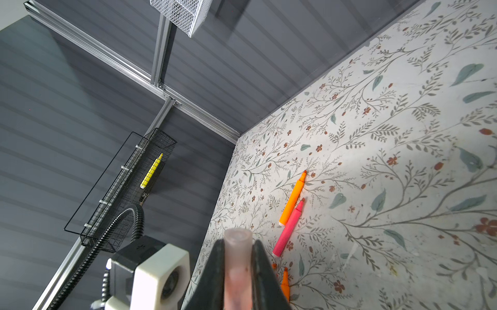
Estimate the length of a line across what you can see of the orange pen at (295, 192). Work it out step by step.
Actual size ≈ 12.3 cm
Endpoints: (281, 225), (306, 170)
Apparent size = √((306 − 281)² + (225 − 170)²) = 60 px
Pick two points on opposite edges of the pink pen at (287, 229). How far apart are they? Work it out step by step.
Actual size ≈ 11.8 cm
Endpoints: (275, 255), (304, 198)
Apparent size = √((304 − 275)² + (255 − 198)²) = 64 px
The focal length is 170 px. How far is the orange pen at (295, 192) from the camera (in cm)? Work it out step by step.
Distance from the camera = focal length × actual size ÷ apparent size = 170 × 12.3 ÷ 60 = 34.9 cm
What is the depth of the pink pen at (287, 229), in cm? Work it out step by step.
Distance from the camera = focal length × actual size ÷ apparent size = 170 × 11.8 ÷ 64 = 31.3 cm
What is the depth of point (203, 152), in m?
0.847
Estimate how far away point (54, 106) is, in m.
0.614
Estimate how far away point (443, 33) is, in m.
0.270
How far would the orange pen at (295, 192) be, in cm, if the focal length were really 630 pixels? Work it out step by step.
Distance from the camera = focal length × actual size ÷ apparent size = 630 × 12.3 ÷ 60 = 129.2 cm
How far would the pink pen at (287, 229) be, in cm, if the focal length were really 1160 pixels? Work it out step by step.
Distance from the camera = focal length × actual size ÷ apparent size = 1160 × 11.8 ÷ 64 = 213.9 cm
